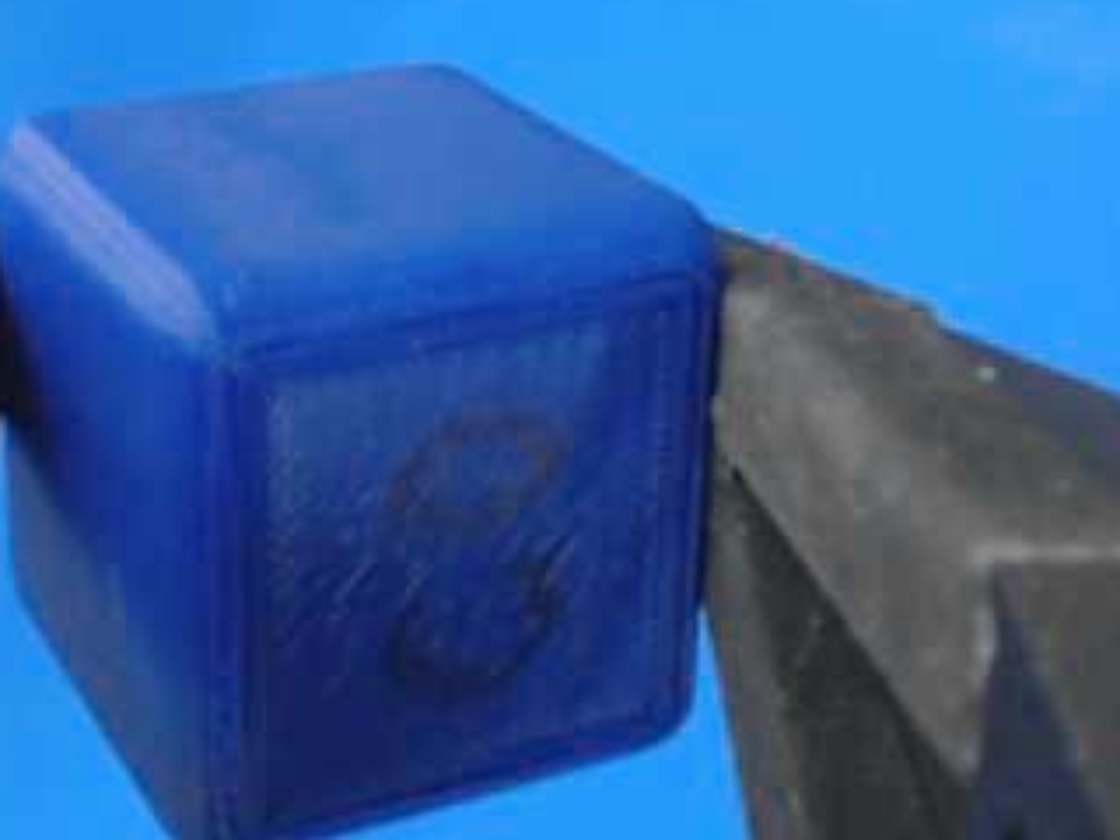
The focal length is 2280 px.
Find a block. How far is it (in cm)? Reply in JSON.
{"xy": [358, 453], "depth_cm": 13.0}
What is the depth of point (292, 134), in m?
0.150
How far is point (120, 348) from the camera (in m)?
0.133
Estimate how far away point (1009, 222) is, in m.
0.369
